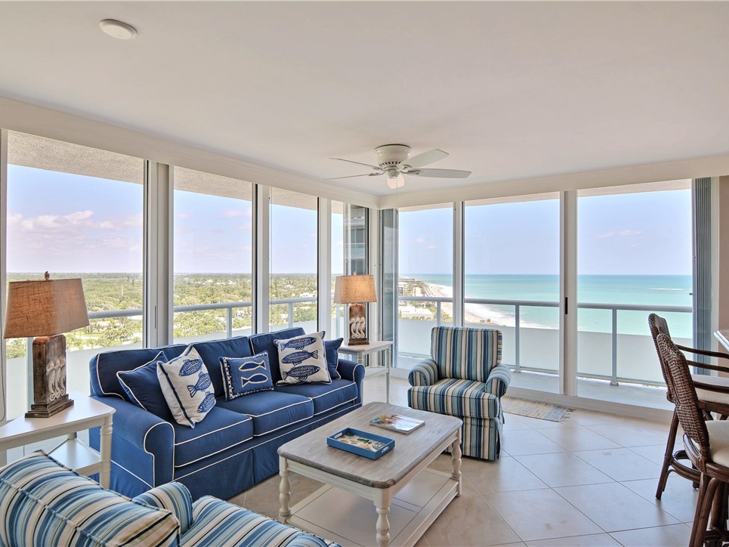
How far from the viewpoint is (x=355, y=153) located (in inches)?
148

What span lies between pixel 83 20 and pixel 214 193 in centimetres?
227

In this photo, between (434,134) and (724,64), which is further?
(434,134)

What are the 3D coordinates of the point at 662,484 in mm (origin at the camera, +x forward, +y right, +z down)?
(2743, 1866, 1323)

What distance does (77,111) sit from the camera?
2.72 m

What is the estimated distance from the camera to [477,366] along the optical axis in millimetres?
3824

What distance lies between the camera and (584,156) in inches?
155

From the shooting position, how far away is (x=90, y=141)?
2906 mm

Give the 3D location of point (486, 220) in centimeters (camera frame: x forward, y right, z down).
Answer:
(546, 155, -67)

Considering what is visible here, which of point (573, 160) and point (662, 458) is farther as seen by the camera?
point (573, 160)

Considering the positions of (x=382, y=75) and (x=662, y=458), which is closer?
(x=382, y=75)

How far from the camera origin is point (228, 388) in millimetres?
3168

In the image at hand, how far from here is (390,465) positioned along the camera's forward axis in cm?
218

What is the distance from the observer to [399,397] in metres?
4.95

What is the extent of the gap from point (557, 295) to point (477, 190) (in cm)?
153

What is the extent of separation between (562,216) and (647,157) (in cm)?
99

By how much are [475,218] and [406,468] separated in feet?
12.9

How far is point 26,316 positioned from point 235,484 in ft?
5.19

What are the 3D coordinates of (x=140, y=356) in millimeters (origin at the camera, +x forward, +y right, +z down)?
(2868, -1551, 571)

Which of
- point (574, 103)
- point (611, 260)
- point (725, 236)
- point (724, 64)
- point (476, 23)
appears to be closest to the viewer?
point (476, 23)

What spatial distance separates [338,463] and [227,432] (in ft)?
2.84

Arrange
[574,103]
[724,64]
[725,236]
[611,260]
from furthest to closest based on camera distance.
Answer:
[611,260] > [725,236] > [574,103] > [724,64]

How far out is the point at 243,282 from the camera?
13.8 ft
